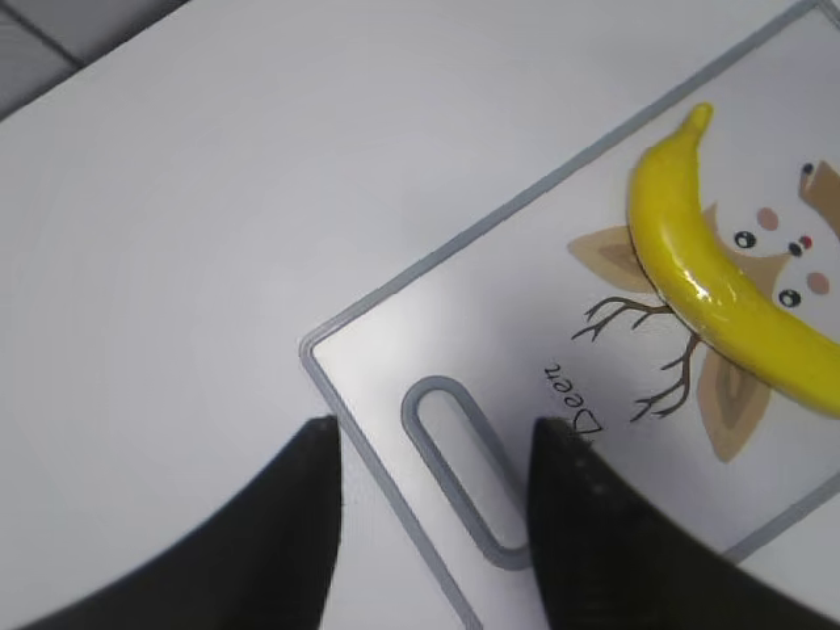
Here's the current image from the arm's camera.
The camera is 0.360 m above the table.
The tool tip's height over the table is 0.237 m.
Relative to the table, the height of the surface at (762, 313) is 0.038 m.
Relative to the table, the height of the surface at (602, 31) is 0.000 m.
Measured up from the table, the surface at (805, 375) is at 0.036 m.
